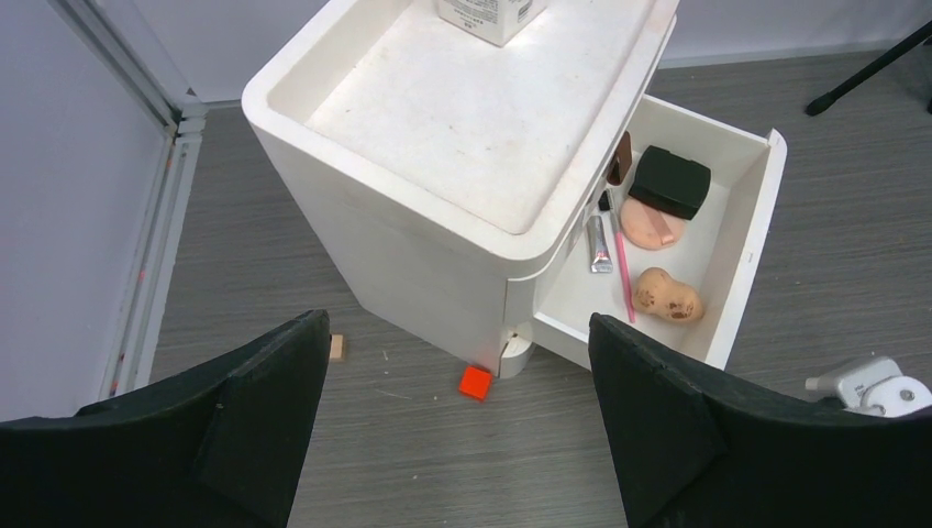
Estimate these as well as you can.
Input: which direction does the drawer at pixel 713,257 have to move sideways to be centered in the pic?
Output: left
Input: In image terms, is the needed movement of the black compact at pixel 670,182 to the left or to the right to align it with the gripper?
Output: left
